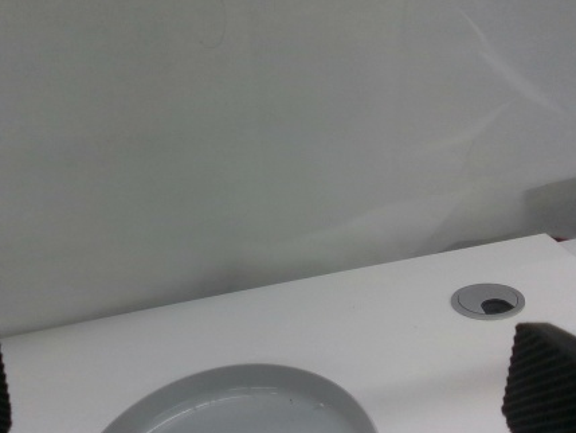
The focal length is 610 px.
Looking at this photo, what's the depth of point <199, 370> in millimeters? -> ~487 mm
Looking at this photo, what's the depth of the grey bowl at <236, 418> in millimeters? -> ~419 mm
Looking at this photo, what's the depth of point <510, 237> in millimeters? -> ~705 mm
